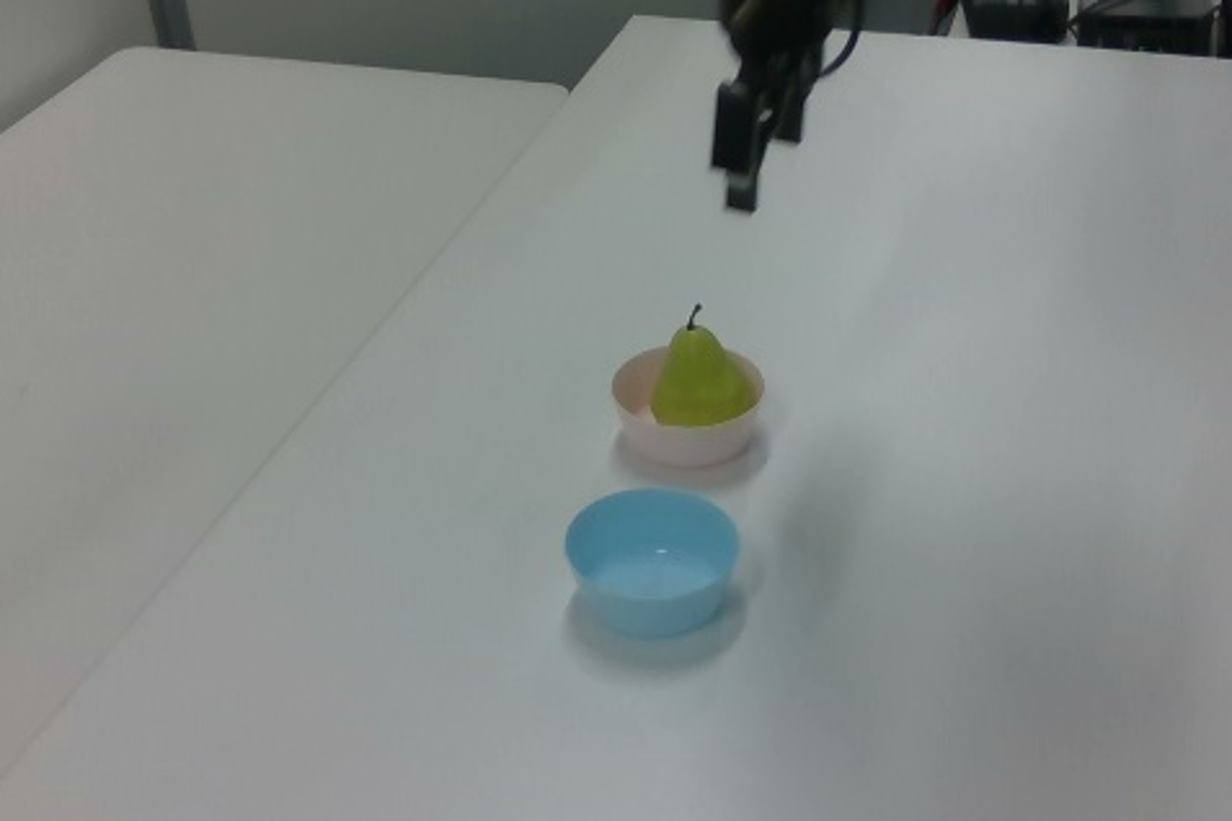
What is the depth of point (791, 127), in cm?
110.2
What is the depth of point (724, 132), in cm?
99.0
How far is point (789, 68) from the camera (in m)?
1.01
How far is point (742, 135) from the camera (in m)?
0.98
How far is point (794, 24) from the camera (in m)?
0.96
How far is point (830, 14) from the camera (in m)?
0.97
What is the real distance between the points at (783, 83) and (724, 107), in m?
0.05
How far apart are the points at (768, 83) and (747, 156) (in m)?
0.05
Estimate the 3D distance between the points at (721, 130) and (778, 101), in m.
0.05
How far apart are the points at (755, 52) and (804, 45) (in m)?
0.03
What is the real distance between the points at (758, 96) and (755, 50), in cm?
3.3
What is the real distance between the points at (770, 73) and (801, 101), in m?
0.10
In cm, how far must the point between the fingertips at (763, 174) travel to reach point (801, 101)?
5.7
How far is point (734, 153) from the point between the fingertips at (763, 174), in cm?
7.8
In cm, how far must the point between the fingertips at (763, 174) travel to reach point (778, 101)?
8.4
